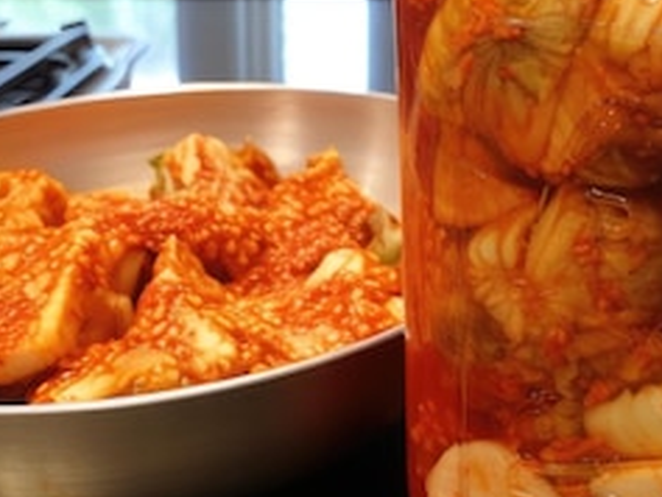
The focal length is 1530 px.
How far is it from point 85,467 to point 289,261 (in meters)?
0.18

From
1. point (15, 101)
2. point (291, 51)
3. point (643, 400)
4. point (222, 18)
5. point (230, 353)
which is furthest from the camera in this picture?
point (222, 18)

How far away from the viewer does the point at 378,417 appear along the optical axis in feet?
1.73

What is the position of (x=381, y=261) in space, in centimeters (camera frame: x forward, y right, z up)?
(64, 2, -1)

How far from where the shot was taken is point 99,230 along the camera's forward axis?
60cm

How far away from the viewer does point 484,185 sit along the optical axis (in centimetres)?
43

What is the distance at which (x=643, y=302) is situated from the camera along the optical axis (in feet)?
1.33

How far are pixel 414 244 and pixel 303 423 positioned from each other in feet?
0.23

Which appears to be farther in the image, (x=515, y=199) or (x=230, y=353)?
(x=230, y=353)

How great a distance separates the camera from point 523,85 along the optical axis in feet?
1.36

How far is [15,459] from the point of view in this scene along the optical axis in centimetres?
47

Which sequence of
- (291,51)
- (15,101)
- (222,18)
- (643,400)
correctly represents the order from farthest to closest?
(222,18), (291,51), (15,101), (643,400)

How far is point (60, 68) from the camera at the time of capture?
135 cm

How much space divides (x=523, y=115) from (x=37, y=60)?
35.0 inches

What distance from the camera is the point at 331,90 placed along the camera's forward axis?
2.75 ft

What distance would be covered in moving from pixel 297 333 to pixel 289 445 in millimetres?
69

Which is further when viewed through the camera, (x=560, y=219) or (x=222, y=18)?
(x=222, y=18)

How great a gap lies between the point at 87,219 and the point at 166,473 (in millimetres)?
168

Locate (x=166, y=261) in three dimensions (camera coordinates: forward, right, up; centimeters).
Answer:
(59, -6, 0)

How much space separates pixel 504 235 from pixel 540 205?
0.02 meters

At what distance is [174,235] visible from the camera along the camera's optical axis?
609 mm

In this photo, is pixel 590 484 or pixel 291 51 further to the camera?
pixel 291 51

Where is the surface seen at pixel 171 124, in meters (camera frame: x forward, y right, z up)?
(0.83, -0.09, 0.07)
